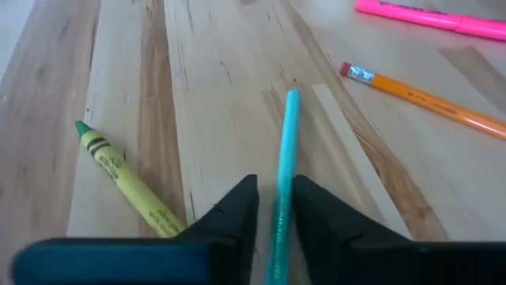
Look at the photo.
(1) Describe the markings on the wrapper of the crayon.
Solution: The crayon's wrapper has dark bands near the tip and dark markings along its side.
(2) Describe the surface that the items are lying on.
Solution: The items are lying on a light wooden surface with darker brown streaks and visible grain.
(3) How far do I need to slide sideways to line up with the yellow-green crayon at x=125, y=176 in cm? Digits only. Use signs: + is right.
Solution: -6.3
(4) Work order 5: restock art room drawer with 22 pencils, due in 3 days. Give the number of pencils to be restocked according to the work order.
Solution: 22 pencils
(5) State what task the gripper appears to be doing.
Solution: The gripper seems to be reaching for or picking up the thin teal stick between its fingers.
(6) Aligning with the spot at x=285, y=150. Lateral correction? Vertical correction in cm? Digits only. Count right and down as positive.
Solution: 0.4, -1.4
